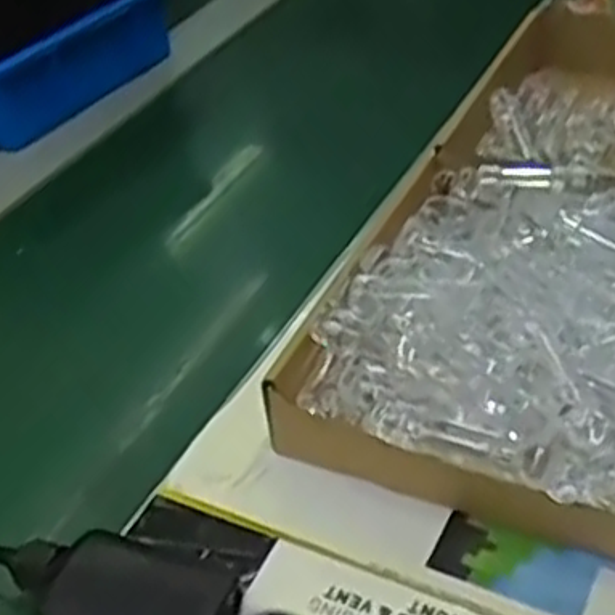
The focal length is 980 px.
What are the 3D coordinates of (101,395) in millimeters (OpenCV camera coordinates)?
(-315, 135, 1510)

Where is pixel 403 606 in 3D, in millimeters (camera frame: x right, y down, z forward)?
(47, 145, 495)

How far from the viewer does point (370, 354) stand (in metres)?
0.542

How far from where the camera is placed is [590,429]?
49.7cm

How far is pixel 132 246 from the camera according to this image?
1410 millimetres

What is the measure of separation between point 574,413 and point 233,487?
0.193 m

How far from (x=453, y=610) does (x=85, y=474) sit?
113.1cm

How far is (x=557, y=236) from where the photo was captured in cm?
58.3

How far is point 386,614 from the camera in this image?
492 mm

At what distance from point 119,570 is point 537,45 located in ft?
2.093

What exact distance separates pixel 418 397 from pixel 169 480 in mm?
153

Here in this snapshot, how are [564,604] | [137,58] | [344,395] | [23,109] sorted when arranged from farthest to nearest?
[137,58]
[23,109]
[344,395]
[564,604]

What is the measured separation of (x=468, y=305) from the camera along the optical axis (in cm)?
56.2

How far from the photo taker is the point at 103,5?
3.321 ft

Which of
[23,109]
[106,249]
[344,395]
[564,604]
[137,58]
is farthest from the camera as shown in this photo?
[106,249]

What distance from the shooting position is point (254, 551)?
52.3 centimetres

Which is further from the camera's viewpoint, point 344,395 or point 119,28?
point 119,28

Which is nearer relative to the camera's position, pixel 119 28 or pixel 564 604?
pixel 564 604

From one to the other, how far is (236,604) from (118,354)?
102.0cm

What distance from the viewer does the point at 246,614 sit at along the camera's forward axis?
1.644 feet

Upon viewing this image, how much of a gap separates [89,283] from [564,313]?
100.1 centimetres

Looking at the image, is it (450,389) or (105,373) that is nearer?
(450,389)

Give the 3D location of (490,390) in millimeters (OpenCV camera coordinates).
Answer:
(92, 42, 503)
